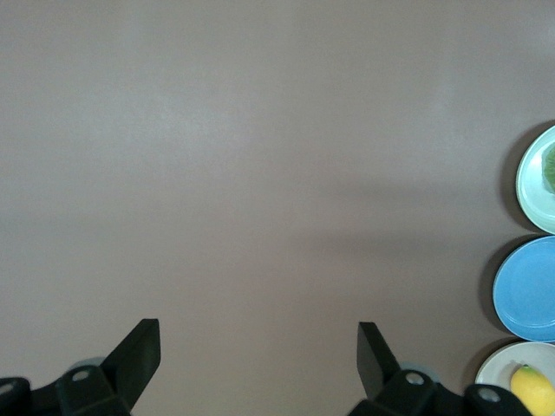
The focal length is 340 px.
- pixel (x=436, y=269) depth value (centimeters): 60
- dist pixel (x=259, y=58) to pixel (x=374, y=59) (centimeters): 19
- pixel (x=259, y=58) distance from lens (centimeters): 55
